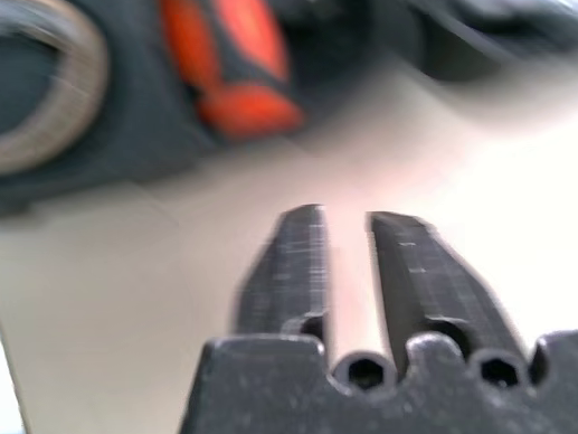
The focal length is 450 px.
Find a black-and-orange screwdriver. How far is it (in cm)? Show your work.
Location: (226, 40)
Opposite edges: (172, 52), (276, 21)
Size in the image = √((276 − 172)² + (52 − 21)²) = 109 px
Actual size ≈ 3.0 cm
Distance = focal length × actual size / size in the image = 450 × 3.0 / 109 = 12.4 cm
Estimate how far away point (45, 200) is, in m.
0.125
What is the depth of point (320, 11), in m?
0.130
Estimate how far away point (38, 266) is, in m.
0.121
